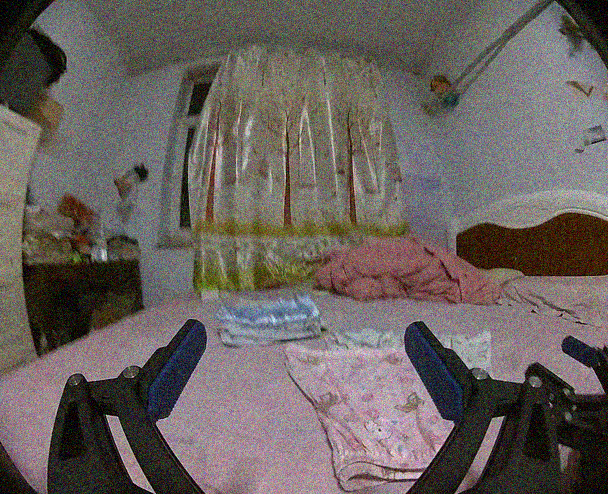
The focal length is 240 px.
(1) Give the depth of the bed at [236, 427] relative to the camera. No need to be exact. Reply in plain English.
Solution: About 26 cm from the camera.
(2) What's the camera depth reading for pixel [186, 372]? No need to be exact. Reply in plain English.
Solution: The camera is 8 cm from pixel [186, 372].
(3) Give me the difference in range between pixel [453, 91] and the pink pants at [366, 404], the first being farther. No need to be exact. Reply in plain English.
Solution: About 103 cm.
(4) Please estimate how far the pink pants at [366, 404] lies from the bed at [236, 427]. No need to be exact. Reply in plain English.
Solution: Straight line: 20 cm.
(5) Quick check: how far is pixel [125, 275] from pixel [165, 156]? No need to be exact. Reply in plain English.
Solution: That's roughly 90 cm.
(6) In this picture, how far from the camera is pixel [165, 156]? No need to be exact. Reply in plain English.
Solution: The depth is 146 cm.
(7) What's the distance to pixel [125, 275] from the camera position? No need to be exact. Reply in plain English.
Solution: It's 123 cm away.
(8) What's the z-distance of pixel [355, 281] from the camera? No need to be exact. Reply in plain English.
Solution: 118 cm or so.
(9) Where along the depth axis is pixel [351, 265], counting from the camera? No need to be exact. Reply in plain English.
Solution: About 120 cm from the camera.
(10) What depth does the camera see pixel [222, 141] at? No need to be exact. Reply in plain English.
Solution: Roughly 137 cm.
